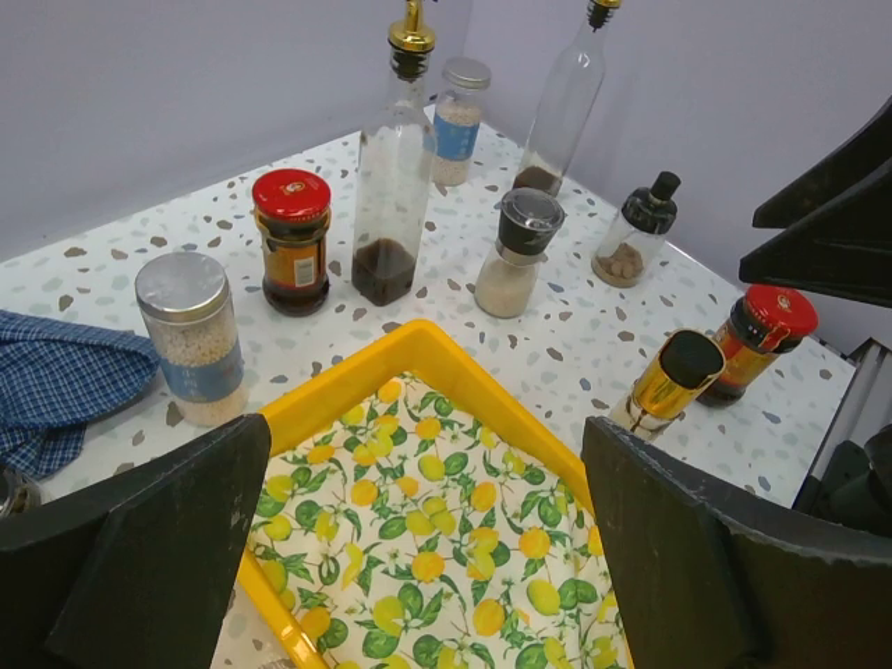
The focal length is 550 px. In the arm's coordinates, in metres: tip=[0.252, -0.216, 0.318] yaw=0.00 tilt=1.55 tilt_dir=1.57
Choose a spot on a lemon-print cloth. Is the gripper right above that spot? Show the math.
Lemon-print cloth: pixel (420, 544)
Spot straight below the gripper: (371, 649)
Offset right in the picture ≈ 0.029 m
Offset up in the picture ≈ 0.067 m
Picture right, in the arm's axes = (cos(yaw), sin(yaw)) = (cos(0.00), sin(0.00)) = (1.000, 0.000)
Picture up, in the arm's axes = (-sin(yaw), cos(yaw)) = (0.000, 1.000)
Move = offset right · picture right + offset up · picture up = 0.029 · (1.000, 0.000) + 0.067 · (0.000, 1.000) = (0.029, 0.067) m
Target = tip + move = (0.252, -0.216) + (0.029, 0.067) = (0.281, -0.149) m
Length of the move = √(0.029² + 0.067²) = 0.073 m
Lined up (within 0.02 m)? 0.073 ≥ 0.02, so no
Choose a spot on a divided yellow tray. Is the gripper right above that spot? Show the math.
Divided yellow tray: pixel (420, 349)
Spot straight below the gripper: (371, 649)
Offset right in the picture ≈ 0.022 m
Offset up in the picture ≈ 0.243 m
Picture right, in the arm's axes = (cos(yaw), sin(yaw)) = (cos(0.00), sin(0.00)) = (1.000, 0.000)
Picture up, in the arm's axes = (-sin(yaw), cos(yaw)) = (0.000, 1.000)
Move = offset right · picture right + offset up · picture up = 0.022 · (1.000, 0.000) + 0.243 · (0.000, 1.000) = (0.022, 0.243) m
Target = tip + move = (0.252, -0.216) + (0.022, 0.243) = (0.274, 0.027) m
Length of the move = √(0.022² + 0.243²) = 0.244 m
Lined up (within 0.02 m)? 0.244 ≥ 0.02, so no
